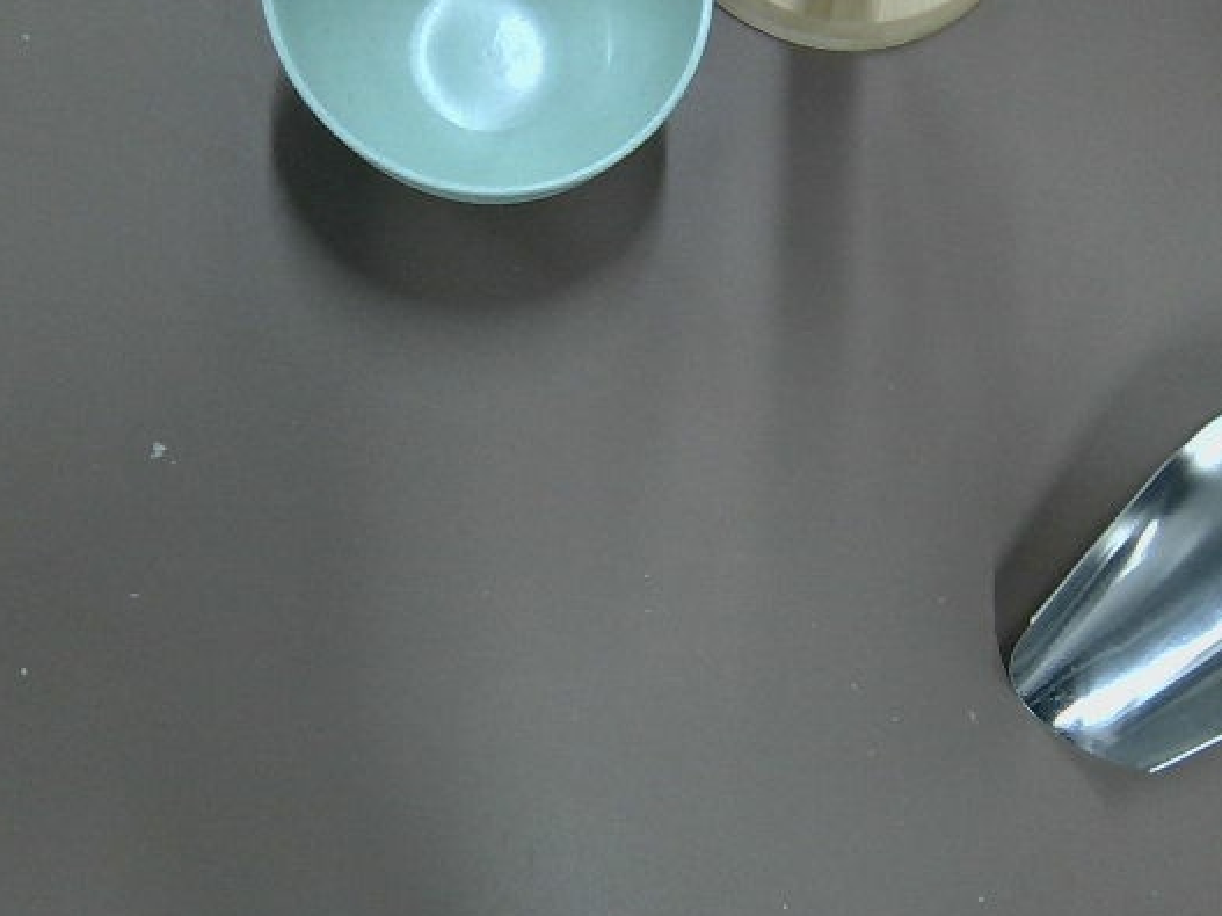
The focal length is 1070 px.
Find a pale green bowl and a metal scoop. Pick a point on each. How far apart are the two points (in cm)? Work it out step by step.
Pale green bowl: at (495, 63), depth: about 36.5 cm
Metal scoop: at (1169, 643), depth: about 37.2 cm
Offset across the image: about 30.7 cm
Depth offset = 37.2 - 36.5 = 0.7 cm
Total distance = sqrt(offset across the image^2 + depth offset^2) = sqrt(30.7^2 + 0.7^2) = 30.7 cm
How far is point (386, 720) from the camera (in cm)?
36.1
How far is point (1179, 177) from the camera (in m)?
0.396
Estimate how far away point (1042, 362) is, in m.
0.388
